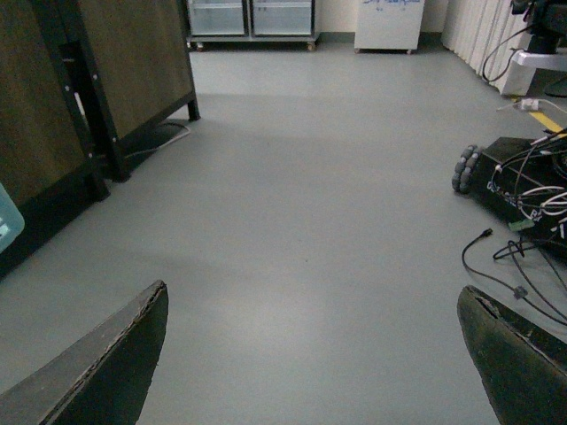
Input: Depth check: is the spot at 523,296 in front of the spot at 130,352 from the camera's point of view?
Output: nope
Input: How far into the scene is the spot at 537,406, counting from the camera, in mm? Answer in a sentence.
Output: The depth is 72 mm.
Input: Please verify whether the lens is less than 37 mm from the spot at 493,376.
Output: nope
